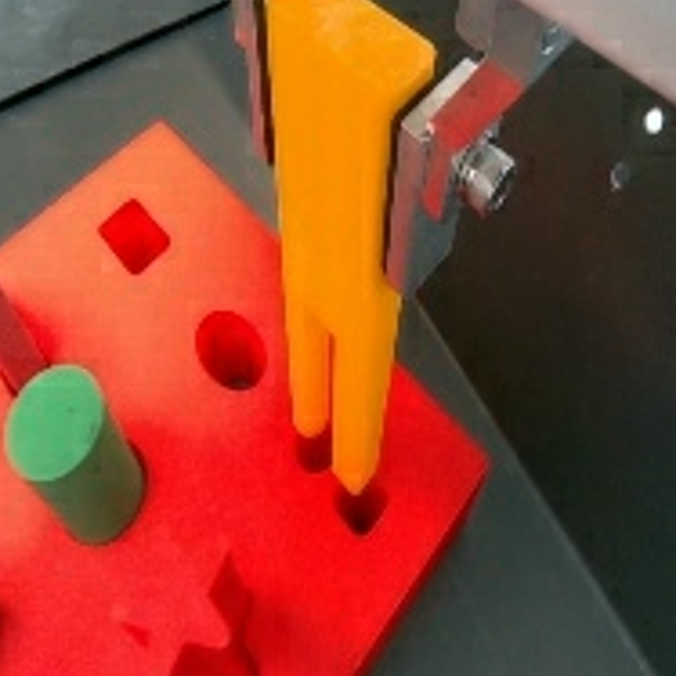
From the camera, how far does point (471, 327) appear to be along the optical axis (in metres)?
0.297

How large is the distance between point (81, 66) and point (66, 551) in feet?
0.982

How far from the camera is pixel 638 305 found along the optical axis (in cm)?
22.3

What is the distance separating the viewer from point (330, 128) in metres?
0.125

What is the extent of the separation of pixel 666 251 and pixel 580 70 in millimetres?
62

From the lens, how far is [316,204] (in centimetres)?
14.3

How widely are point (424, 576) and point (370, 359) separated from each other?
10.0cm

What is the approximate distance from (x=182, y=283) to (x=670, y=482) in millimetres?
221

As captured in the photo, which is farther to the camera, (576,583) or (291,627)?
(576,583)

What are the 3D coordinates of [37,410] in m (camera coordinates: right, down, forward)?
(-0.102, 0.018, 0.189)

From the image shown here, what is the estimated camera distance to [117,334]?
260mm

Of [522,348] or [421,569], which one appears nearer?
[421,569]

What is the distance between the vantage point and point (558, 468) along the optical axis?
270 millimetres

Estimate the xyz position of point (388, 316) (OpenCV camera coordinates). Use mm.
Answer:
(14, -5, 161)

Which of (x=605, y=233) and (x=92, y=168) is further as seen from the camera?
(x=92, y=168)

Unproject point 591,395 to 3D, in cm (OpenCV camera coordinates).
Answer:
(11.0, 1.9, 24.8)

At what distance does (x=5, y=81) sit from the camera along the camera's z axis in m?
0.390

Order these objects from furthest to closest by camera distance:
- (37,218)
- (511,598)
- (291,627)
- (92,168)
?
1. (92,168)
2. (37,218)
3. (511,598)
4. (291,627)

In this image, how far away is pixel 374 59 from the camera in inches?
4.38

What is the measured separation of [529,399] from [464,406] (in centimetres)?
3.6

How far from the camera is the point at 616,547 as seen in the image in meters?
0.253

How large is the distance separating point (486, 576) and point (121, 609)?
6.63 inches

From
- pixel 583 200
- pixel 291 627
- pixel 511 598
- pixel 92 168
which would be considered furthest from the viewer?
pixel 92 168
